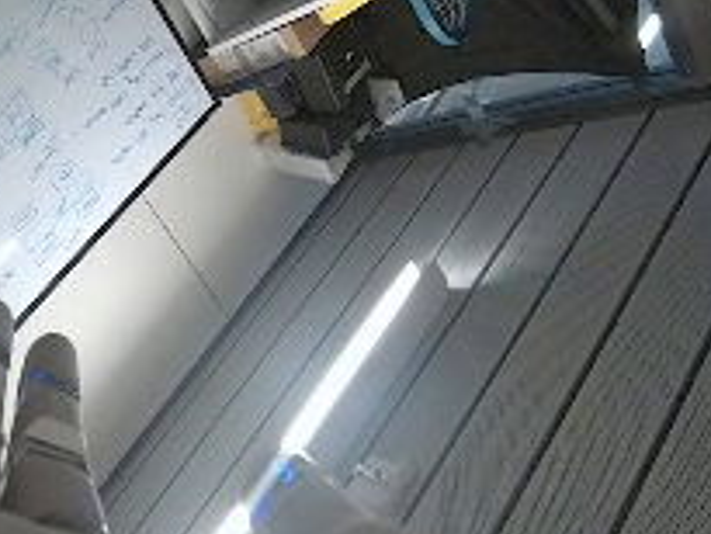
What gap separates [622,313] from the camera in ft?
6.460

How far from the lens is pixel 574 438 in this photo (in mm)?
1793

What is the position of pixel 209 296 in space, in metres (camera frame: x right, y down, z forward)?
(-0.502, 0.093, 2.641)

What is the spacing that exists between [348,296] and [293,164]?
0.495 m

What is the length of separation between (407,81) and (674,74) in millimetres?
662

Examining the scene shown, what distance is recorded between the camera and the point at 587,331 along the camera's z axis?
198.5 centimetres

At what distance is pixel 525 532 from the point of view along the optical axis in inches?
66.36

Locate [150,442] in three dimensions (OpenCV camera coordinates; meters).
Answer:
(-0.659, 0.532, 2.435)

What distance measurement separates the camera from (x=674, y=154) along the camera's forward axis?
7.465 feet

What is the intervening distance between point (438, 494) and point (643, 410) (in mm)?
418

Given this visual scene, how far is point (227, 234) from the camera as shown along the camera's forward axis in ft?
8.794

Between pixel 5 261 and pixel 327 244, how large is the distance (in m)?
1.177

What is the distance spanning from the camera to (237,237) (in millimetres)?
2712

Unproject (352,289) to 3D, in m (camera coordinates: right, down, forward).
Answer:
(-0.033, 0.066, 2.502)

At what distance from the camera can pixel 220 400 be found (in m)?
2.417

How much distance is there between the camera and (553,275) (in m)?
2.158

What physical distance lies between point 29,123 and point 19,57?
6.34 inches

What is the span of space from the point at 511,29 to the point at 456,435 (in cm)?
99.6
